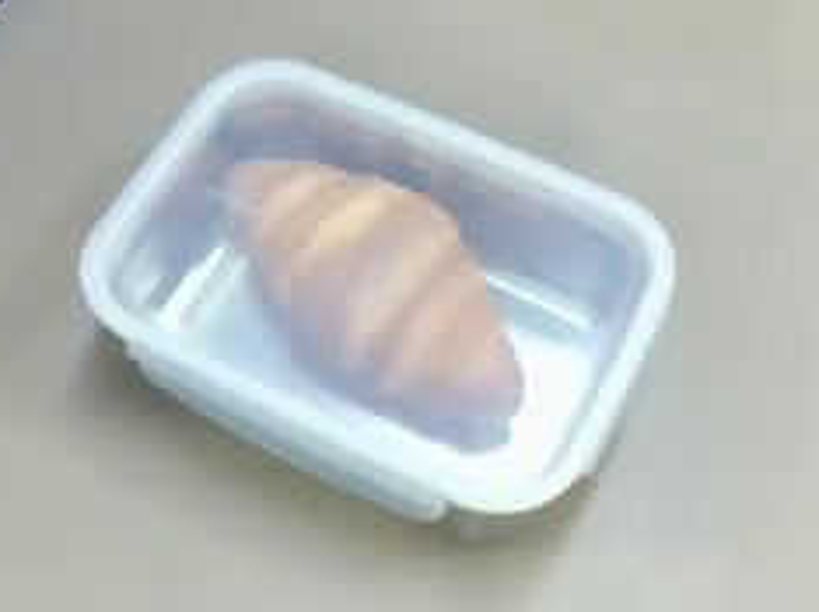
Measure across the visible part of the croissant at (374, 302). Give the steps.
Actual size ≈ 7.6 cm
Edge pixels: (291, 344), (473, 254)
Apparent size = √((473 - 291)² + (344 - 254)²) = 203 px
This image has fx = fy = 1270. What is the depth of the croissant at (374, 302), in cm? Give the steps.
Depth = focal length · actual size / apparent size = 1270 · 7.6 / 203 = 47.5 cm
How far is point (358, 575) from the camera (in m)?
0.44
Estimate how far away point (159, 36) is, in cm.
57.7
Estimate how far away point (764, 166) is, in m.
0.52
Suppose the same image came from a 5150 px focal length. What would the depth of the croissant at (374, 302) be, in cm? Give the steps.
Depth = focal length · actual size / apparent size = 5150 · 7.6 / 203 = 192.8 cm
